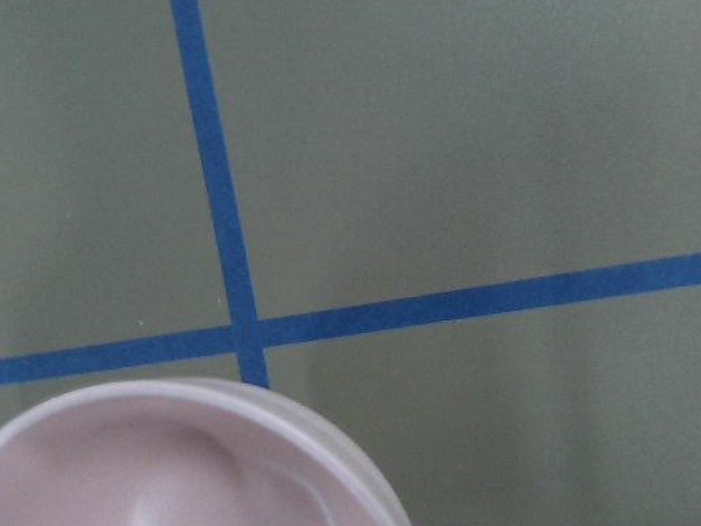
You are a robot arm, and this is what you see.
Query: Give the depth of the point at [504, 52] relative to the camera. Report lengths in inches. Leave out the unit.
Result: 8.1
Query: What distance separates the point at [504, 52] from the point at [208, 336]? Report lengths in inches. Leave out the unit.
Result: 5.5
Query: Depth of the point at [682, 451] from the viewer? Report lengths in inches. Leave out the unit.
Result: 7.9
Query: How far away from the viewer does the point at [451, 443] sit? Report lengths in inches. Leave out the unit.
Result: 8.4
